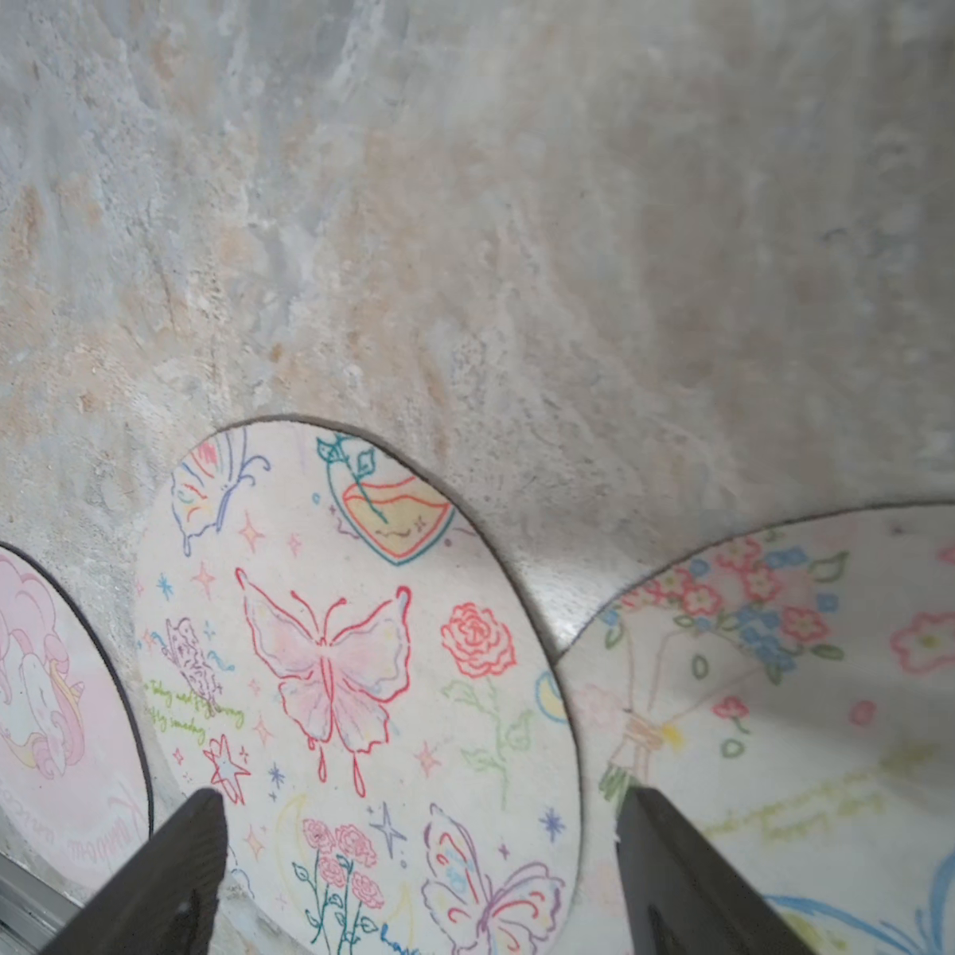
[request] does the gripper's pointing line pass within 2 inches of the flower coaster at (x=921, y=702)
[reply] no
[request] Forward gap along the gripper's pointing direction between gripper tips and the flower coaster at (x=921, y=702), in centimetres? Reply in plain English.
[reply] Along the gripper's pointing direction, the flower coaster at (x=921, y=702) lies ahead of the fingertips by 1.0 centimetres.
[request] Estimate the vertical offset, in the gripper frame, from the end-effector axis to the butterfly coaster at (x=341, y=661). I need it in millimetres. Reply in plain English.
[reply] The TCP, moving up or down in the gripper's own frame to center on the butterfly coaster at (x=341, y=661), needs to go 28 millimetres down.
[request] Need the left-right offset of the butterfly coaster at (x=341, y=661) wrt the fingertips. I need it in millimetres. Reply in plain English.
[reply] Laterally, the butterfly coaster at (x=341, y=661) lies away from the gripper tips by 27 millimetres left.
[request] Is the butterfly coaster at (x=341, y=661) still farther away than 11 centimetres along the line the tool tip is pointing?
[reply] no
